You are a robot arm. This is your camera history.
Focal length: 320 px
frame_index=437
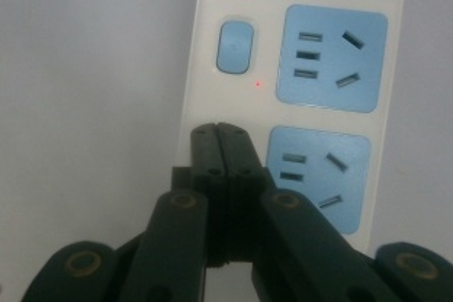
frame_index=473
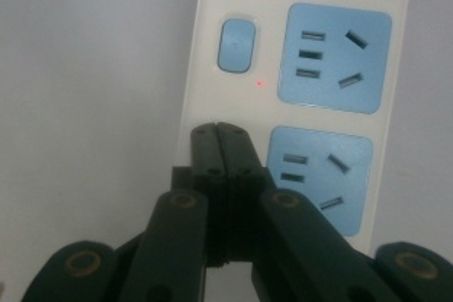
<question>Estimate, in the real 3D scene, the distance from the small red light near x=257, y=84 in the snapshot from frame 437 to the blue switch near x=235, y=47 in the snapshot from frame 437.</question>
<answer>1.5 cm</answer>
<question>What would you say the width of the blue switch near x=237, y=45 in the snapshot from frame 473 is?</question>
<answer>1.2 cm</answer>
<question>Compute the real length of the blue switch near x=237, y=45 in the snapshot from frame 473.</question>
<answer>1.9 cm</answer>
